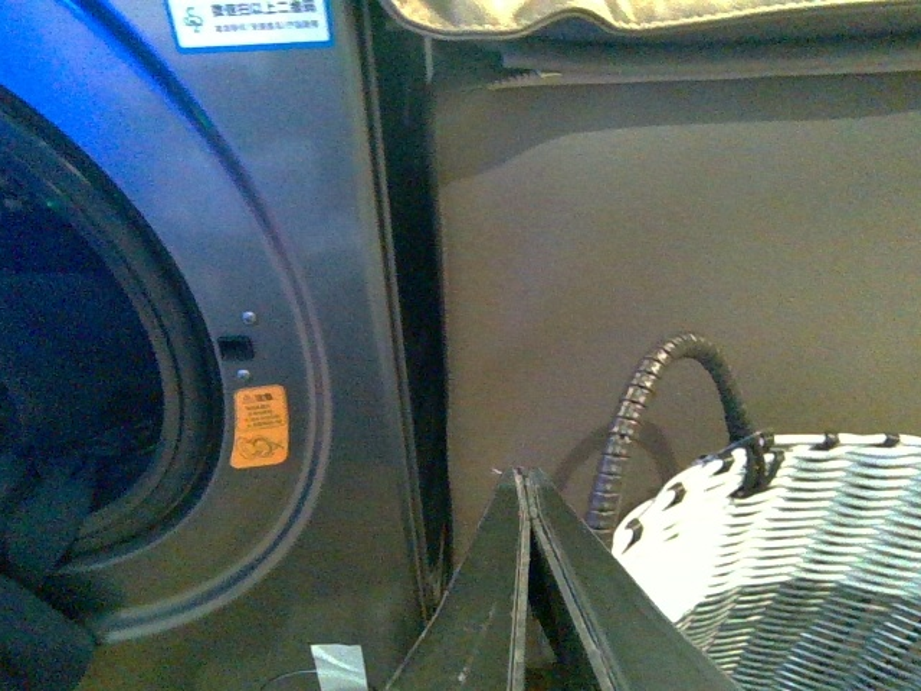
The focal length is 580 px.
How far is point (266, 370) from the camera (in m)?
0.330
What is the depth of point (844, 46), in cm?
26.2
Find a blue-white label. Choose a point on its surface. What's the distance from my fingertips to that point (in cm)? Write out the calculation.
Where the fingertips would meet: pixel (506, 481), depth ≈ 10.0 cm
Blue-white label: pixel (206, 25), depth ≈ 23.4 cm
Forward = object depth - fingertip depth = 23.4 - 10.0 = 13.4 cm
Right of the fingertips ≈ -11.3 cm
Down from the fingertips ≈ -15.7 cm
Total distance = √(forward² + right² + down²) = √(13.4² + (-11.3)² + (-15.7)²) = 23.5 cm
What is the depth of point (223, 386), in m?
0.338
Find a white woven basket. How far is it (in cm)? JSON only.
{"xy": [792, 579], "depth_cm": 36.7}
